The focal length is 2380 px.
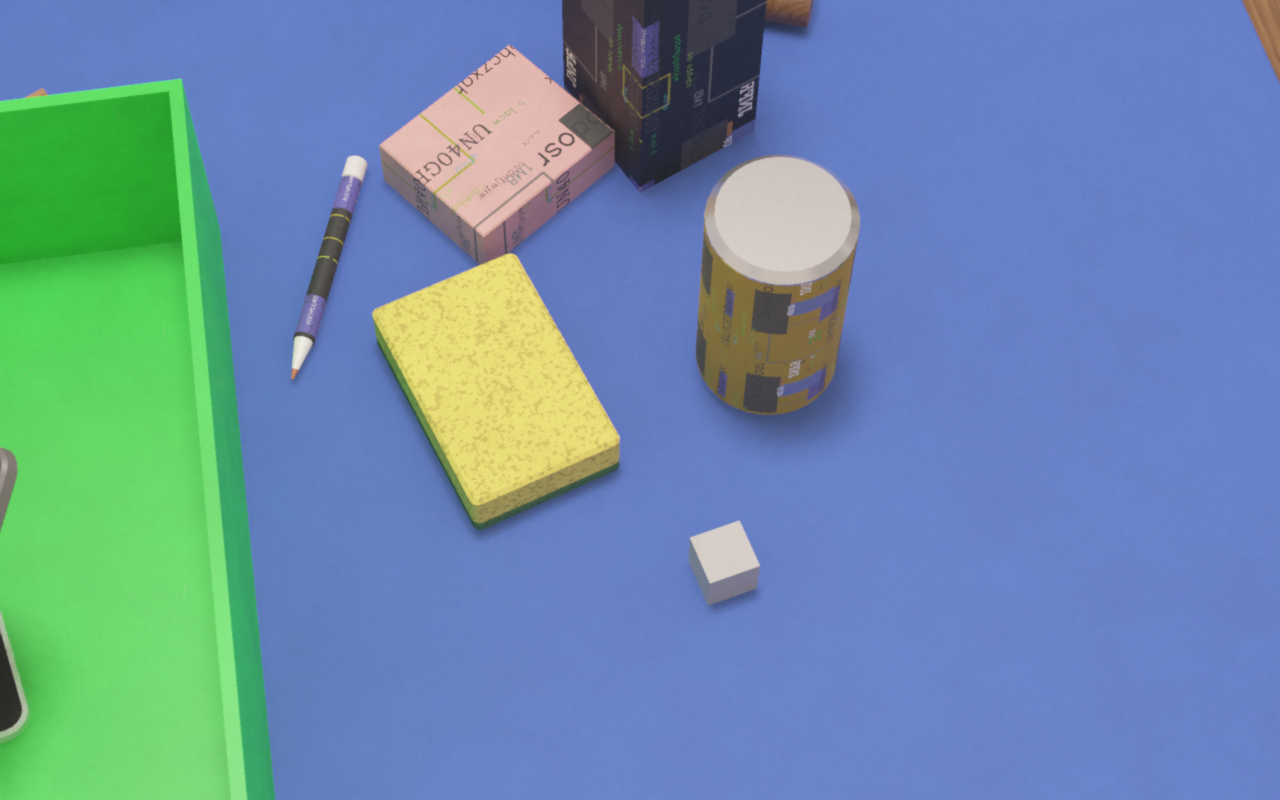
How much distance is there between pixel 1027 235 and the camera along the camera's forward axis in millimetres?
1149

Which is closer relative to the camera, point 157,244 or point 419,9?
point 157,244

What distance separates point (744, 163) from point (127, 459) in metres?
0.311

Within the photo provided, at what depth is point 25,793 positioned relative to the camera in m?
1.003

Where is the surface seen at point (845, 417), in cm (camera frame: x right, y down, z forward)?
(9.5, 0.8, 109.9)

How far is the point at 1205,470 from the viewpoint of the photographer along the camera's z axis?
1.088 m

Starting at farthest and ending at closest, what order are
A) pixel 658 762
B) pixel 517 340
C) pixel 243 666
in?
pixel 517 340
pixel 658 762
pixel 243 666

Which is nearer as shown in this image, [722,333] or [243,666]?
[243,666]

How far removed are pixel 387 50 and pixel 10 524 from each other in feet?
1.013

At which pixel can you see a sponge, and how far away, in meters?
[496,391], 1.071 meters

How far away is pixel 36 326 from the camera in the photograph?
1114 millimetres

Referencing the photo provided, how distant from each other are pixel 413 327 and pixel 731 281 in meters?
0.164

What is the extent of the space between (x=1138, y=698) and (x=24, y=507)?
0.500 metres

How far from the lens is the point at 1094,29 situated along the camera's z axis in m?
1.210

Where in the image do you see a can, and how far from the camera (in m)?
(774, 283), 0.995 m

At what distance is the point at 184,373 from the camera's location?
3.617 ft

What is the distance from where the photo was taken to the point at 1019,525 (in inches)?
42.27

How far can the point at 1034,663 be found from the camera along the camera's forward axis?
1.041m

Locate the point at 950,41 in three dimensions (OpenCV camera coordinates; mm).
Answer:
(157, -181, 1205)
